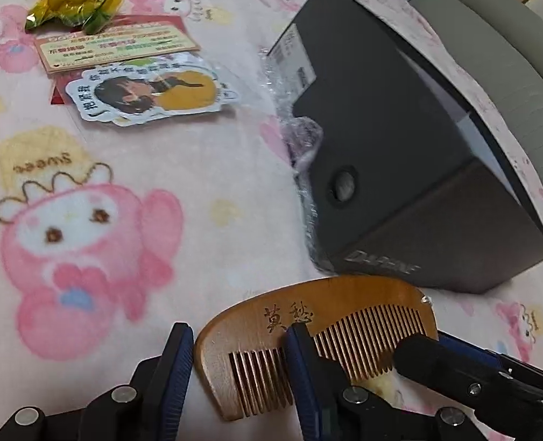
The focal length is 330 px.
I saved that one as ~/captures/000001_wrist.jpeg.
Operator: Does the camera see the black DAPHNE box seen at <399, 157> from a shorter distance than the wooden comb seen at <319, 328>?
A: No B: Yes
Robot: A
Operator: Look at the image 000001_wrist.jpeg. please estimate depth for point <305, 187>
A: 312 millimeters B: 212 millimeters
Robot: B
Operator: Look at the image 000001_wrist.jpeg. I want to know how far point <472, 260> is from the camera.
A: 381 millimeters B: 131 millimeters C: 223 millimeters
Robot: C
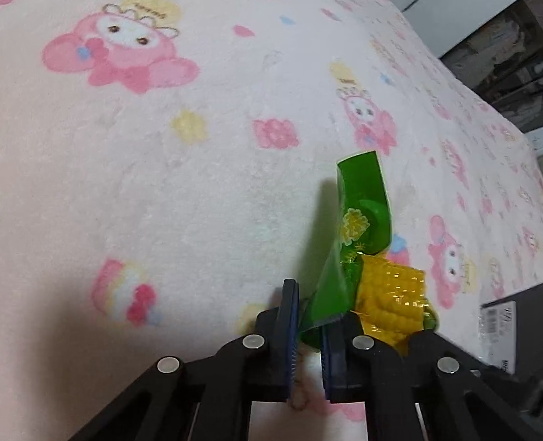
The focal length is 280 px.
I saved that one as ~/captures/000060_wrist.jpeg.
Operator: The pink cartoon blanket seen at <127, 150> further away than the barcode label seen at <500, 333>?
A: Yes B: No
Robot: B
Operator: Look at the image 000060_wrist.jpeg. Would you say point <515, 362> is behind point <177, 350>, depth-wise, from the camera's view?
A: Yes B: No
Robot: A
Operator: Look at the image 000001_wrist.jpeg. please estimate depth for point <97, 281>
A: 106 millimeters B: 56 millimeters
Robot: A
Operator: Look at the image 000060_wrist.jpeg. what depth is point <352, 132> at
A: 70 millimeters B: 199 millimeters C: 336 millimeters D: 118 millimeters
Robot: B
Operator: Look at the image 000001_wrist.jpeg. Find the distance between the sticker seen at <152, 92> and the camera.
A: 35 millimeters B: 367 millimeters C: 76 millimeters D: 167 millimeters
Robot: D
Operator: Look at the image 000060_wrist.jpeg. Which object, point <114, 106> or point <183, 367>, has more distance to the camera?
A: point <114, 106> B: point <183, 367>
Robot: A
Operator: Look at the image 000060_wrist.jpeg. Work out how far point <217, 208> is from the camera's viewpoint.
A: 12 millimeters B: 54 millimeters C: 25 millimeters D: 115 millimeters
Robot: D
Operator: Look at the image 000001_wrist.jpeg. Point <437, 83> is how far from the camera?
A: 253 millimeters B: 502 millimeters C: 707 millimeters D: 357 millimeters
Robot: D
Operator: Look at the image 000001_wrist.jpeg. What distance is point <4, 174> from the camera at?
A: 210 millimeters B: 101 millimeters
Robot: B
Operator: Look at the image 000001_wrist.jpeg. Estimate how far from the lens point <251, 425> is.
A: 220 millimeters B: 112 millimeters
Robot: B
